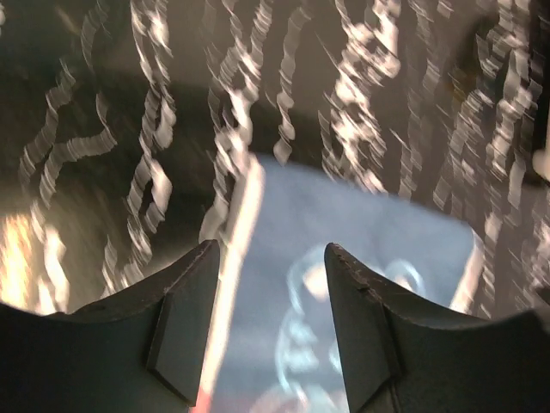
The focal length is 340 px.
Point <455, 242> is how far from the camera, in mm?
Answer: approximately 345 millimeters
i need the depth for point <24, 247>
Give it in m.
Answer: approximately 0.192 meters
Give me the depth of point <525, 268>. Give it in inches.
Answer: approximately 16.8 inches
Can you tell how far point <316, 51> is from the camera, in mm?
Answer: approximately 269 millimeters
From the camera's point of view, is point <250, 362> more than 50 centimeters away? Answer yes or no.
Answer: no
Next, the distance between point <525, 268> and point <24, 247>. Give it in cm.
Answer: approximately 52.6 centimeters
